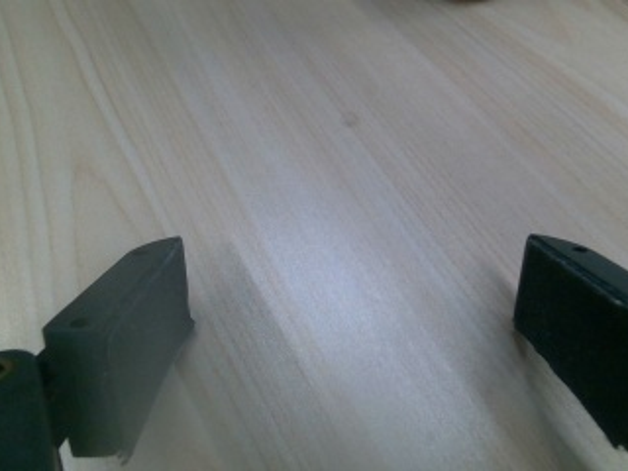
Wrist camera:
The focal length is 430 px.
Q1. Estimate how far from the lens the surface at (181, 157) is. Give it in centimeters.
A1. 12.7 cm

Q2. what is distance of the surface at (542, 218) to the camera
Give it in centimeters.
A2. 11.5 cm

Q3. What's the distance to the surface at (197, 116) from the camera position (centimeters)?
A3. 13.5 cm

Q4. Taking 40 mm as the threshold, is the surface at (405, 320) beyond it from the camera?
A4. yes

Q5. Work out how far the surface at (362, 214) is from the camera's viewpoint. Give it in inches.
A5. 4.6 in

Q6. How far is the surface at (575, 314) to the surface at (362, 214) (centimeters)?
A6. 5.9 cm

